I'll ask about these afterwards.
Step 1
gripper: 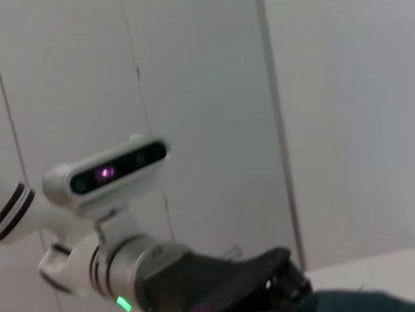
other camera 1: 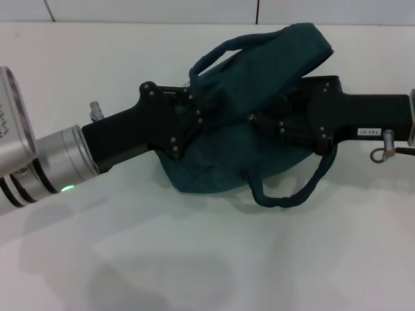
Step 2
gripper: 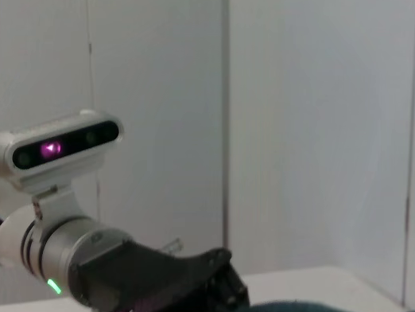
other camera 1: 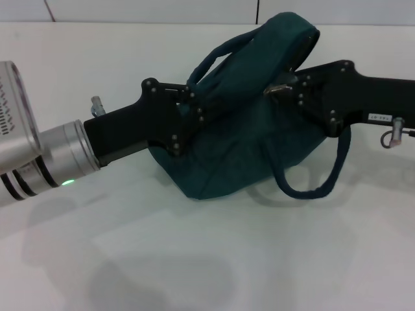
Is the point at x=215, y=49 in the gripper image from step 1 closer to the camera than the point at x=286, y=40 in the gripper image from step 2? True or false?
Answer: false
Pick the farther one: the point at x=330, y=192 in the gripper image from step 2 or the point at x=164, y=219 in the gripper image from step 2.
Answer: point at x=164, y=219 in the gripper image from step 2
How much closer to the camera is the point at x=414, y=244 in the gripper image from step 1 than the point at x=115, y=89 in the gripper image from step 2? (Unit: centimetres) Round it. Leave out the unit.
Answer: 43
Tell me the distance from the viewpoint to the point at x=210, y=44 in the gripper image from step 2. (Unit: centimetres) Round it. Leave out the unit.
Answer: 113
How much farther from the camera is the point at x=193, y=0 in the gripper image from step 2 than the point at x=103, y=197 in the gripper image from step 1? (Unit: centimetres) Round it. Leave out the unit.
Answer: 79
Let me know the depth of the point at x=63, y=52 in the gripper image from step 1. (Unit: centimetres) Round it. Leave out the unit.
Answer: 111
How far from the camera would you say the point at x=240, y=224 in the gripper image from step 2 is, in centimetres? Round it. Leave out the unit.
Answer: 111
